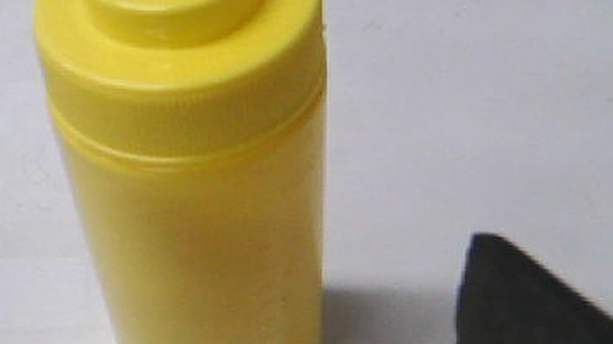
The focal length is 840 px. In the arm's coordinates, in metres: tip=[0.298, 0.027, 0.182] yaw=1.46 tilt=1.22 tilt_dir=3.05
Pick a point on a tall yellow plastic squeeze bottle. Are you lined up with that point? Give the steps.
Tall yellow plastic squeeze bottle: at (184, 176)
Spot straight below the gripper: below the picture
Error right in the picture ~ -0.011 m
Error up in the picture ~ 0.046 m
Picture right, in the arm's axes = (cos(yaw), sin(yaw)) = (cos(1.46), sin(1.46)) = (0.111, 0.994)
Picture up, in the arm's axes = (-sin(yaw), cos(yaw)) = (-0.994, 0.111)
Move = error right * picture right + error up * picture up = -0.011 * (0.111, 0.994) + 0.046 * (-0.994, 0.111) = (-0.047, -0.006) m
Goal = tip + move = (0.298, 0.027) + (-0.047, -0.006) = (0.251, 0.021) m
Length of the move = sqrt((-0.047)**2 + (-0.006)**2) = 0.047 m
Lined up (within 0.02 m)? 0.047 >= 0.02, so no
